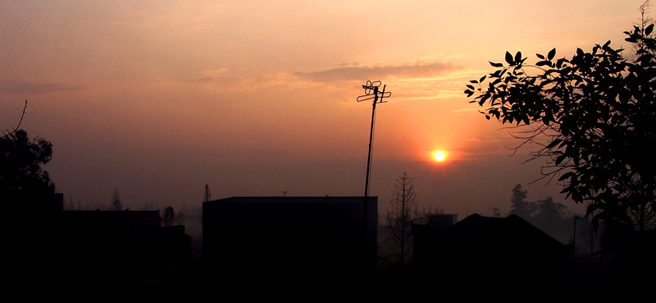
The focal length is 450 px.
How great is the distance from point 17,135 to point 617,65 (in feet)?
217

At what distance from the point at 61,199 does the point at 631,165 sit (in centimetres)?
5158

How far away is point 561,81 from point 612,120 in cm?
107

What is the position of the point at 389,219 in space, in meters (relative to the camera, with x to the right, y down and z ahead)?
(5.06, 5.57, 36.66)

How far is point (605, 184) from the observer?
21.6ft

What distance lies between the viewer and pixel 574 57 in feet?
24.3

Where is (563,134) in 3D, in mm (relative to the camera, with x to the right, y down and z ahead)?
(3761, -275, 7148)

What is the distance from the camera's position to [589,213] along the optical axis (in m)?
6.31

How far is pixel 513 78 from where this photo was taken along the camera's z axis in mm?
7969

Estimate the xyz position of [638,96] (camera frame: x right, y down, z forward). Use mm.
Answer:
(4565, -808, 6590)

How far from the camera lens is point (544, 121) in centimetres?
764

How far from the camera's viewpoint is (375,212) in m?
43.7

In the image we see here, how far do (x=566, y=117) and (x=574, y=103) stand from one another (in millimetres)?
368

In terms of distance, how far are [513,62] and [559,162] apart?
200 cm

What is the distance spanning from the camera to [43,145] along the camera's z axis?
5884cm

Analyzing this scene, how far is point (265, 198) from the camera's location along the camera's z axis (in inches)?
1794

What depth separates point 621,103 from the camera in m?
6.72
